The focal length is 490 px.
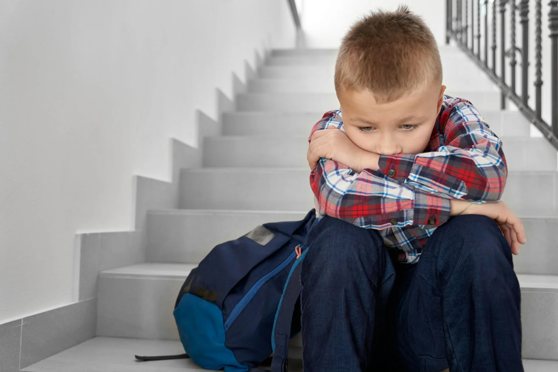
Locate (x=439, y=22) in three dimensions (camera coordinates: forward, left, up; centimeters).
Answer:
(502, -166, 169)

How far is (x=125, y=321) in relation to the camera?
48.1 inches

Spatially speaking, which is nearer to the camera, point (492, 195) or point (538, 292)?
point (492, 195)

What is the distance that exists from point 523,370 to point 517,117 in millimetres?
1610

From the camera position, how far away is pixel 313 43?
17.1ft

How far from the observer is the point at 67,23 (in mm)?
1119

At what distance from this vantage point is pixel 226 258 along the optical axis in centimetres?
102

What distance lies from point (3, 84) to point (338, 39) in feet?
15.2

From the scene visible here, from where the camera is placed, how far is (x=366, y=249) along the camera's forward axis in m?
0.73

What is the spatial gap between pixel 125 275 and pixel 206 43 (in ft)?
4.30

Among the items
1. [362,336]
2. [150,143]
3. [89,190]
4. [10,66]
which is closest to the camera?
[362,336]

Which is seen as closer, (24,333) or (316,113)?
(24,333)

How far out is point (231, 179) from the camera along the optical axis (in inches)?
67.7

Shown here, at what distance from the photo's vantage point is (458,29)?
11.2ft

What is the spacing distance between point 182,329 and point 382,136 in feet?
1.87

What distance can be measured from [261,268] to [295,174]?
0.70m

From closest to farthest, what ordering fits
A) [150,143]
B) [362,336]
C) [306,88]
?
[362,336] < [150,143] < [306,88]

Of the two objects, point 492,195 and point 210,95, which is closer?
point 492,195

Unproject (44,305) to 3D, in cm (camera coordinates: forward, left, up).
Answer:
(106, 51, -26)

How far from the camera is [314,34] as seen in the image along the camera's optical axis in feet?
17.1

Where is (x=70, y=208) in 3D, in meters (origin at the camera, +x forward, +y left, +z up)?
(1.14, 0.49, -0.05)

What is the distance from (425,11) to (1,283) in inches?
196

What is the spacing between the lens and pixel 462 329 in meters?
0.68
